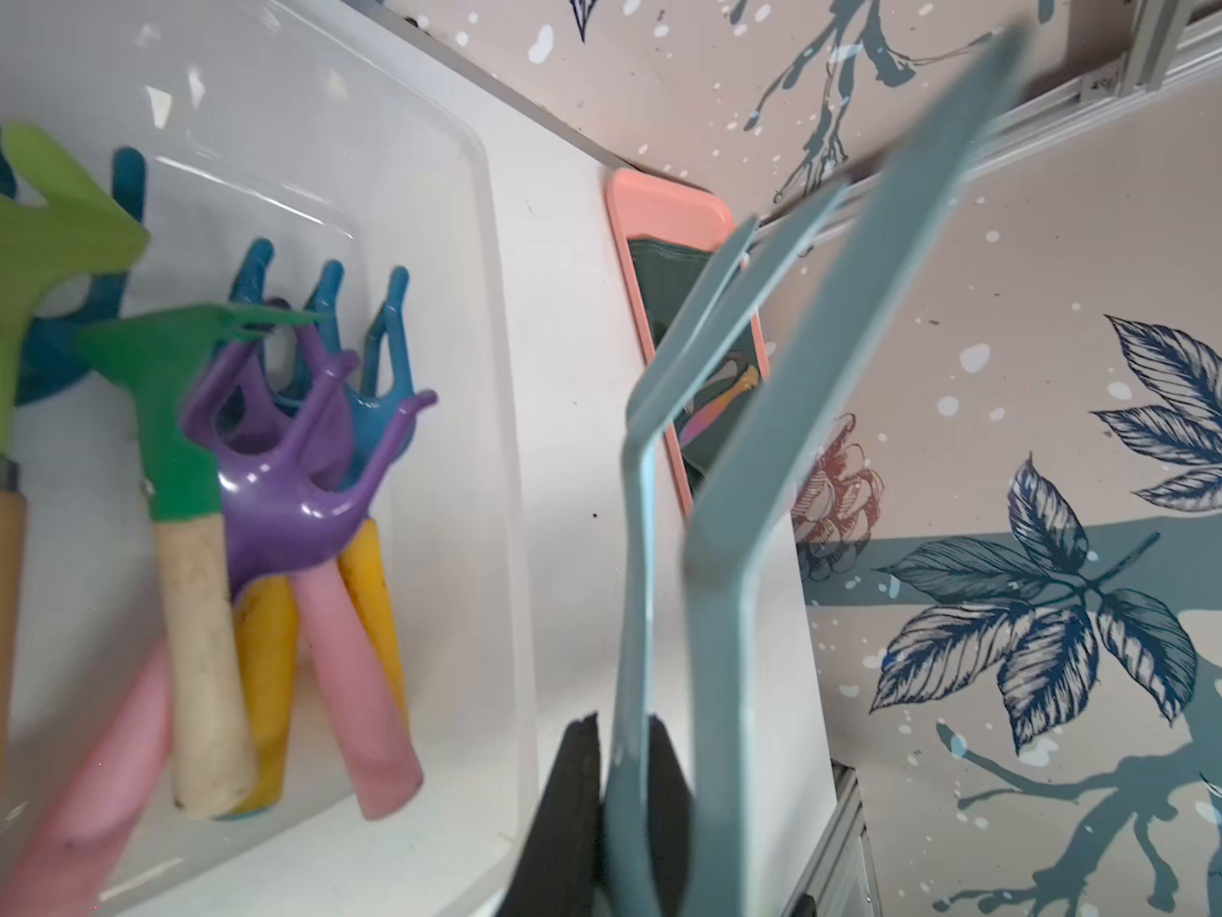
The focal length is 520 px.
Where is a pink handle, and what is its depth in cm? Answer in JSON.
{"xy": [378, 753], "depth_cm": 20.3}
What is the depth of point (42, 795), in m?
0.167
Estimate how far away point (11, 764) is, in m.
0.163
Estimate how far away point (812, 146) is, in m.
0.630
